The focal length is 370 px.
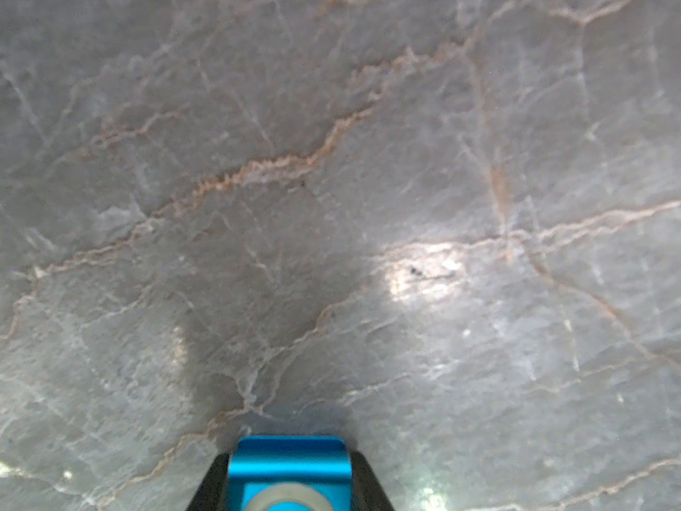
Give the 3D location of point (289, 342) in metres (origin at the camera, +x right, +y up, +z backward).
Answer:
(-0.011, -0.017, -0.077)

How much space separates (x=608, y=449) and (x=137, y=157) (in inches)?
4.73

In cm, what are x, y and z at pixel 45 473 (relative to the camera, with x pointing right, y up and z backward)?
(-7.1, -4.9, -7.8)

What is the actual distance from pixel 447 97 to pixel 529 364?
0.056 meters

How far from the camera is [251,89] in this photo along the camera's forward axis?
0.064 meters

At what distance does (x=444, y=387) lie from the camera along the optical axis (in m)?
0.085

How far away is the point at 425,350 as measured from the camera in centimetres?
8.2

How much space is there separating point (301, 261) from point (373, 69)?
0.035 metres

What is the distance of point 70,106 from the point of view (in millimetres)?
60

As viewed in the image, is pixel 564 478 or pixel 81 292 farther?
pixel 564 478

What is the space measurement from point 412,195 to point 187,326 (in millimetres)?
52

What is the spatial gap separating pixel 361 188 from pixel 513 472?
2.92 inches

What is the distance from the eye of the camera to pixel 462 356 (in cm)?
8.4

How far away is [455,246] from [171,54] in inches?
2.44

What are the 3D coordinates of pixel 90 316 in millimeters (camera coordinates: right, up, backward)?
(-53, -12, -70)

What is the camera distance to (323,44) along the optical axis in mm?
64

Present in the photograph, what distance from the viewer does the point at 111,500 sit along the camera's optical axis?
0.082m

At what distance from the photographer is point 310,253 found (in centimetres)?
7.3

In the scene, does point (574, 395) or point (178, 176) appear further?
point (574, 395)

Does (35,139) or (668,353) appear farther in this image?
(668,353)

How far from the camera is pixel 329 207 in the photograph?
72mm
